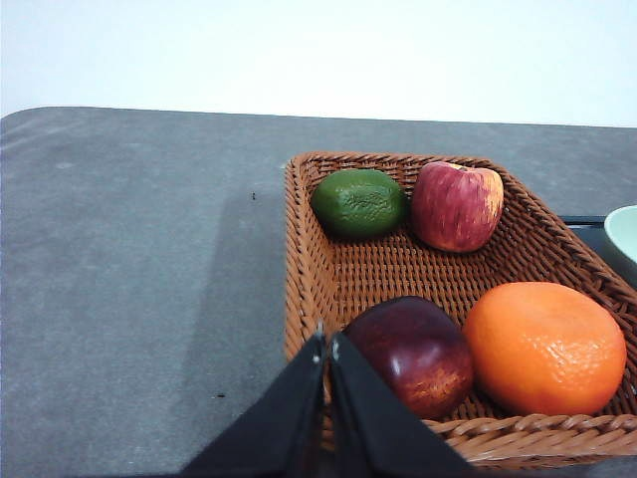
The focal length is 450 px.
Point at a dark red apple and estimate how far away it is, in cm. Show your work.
Location: (405, 336)
Endpoints: (379, 304), (460, 401)
Size in pixels = sqrt((460 - 379)^2 + (401 - 304)^2) = 126 px
True size: about 5.7 cm
Depth = focal length * true size / size in pixels = 450 * 5.7 / 126 = 20.4 cm
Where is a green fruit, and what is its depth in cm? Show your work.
Location: (356, 203)
Endpoints: (359, 169), (359, 238)
Size in pixels = 238 - 169 = 69 px
True size: about 5.6 cm
Depth = focal length * true size / size in pixels = 450 * 5.6 / 69 = 36.5 cm
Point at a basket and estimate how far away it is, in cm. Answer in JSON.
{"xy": [336, 278], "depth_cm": 33.7}
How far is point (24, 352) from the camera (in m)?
0.275
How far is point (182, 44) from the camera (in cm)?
65.1
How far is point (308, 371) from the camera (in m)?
0.102
